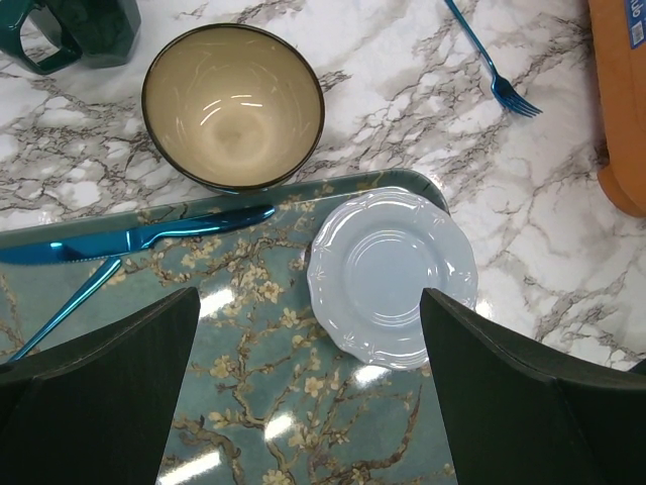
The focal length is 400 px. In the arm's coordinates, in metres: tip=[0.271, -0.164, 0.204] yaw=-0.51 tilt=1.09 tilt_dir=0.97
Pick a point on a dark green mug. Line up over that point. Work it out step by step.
Dark green mug: at (93, 30)
Going straight down, the gripper lands at: (277, 315)
Error right in the image ≈ -0.142 m
Error up in the image ≈ 0.199 m
Image right, in the arm's axes = (cos(yaw), sin(yaw)) = (cos(-0.51), sin(-0.51)) = (0.873, -0.488)
Image up, in the arm's axes = (-sin(yaw), cos(yaw)) = (0.488, 0.873)
Move = error right × image right + error up × image up = -0.142 × (0.873, -0.488) + 0.199 × (0.488, 0.873) = (-0.027, 0.243) m
New position = tip + move = (0.271, -0.164) + (-0.027, 0.243) = (0.244, 0.079) m
Distance to move = √((-0.027)² + 0.243²) = 0.244 m
Lined up before the move (within 0.02 m)? 0.244 ≥ 0.02, so no
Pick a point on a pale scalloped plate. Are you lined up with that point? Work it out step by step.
Pale scalloped plate: at (387, 245)
Going straight down, the gripper lands at: (277, 315)
Error right in the image ≈ 0.092 m
Error up in the image ≈ 0.061 m
Image right, in the arm's axes = (cos(yaw), sin(yaw)) = (cos(-0.51), sin(-0.51)) = (0.873, -0.488)
Image up, in the arm's axes = (-sin(yaw), cos(yaw)) = (0.488, 0.873)
Move = error right × image right + error up × image up = 0.092 × (0.873, -0.488) + 0.061 × (0.488, 0.873) = (0.110, 0.008) m
New position = tip + move = (0.271, -0.164) + (0.110, 0.008) = (0.381, -0.156) m
Distance to move = √(0.110² + 0.008²) = 0.110 m
Lined up (within 0.02 m)? 0.110 ≥ 0.02, so no
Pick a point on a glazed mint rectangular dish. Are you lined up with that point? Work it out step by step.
Glazed mint rectangular dish: at (279, 408)
Going straight down, the gripper lands at: (277, 315)
Error right in the image ≈ 0.004 m
Error up in the image ≈ -0.072 m
Image right, in the arm's axes = (cos(yaw), sin(yaw)) = (cos(-0.51), sin(-0.51)) = (0.873, -0.488)
Image up, in the arm's axes = (-sin(yaw), cos(yaw)) = (0.488, 0.873)
Move = error right × image right + error up × image up = 0.004 × (0.873, -0.488) + (-0.072) × (0.488, 0.873) = (-0.032, -0.065) m
New position = tip + move = (0.271, -0.164) + (-0.032, -0.065) = (0.239, -0.229) m
Distance to move = √((-0.032)² + (-0.065)²) = 0.072 m
Lined up (within 0.02 m)? 0.072 ≥ 0.02, so no
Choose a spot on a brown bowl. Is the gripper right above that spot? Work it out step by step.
Brown bowl: at (232, 98)
Going straight down, the gripper lands at: (277, 315)
Error right in the image ≈ -0.043 m
Error up in the image ≈ 0.178 m
Image right, in the arm's axes = (cos(yaw), sin(yaw)) = (cos(-0.51), sin(-0.51)) = (0.873, -0.488)
Image up, in the arm's axes = (-sin(yaw), cos(yaw)) = (0.488, 0.873)
Move = error right × image right + error up × image up = -0.043 × (0.873, -0.488) + 0.178 × (0.488, 0.873) = (0.049, 0.176) m
New position = tip + move = (0.271, -0.164) + (0.049, 0.176) = (0.320, 0.012) m
Distance to move = √(0.049² + 0.176²) = 0.183 m
Lined up (within 0.02 m)? 0.183 ≥ 0.02, so no
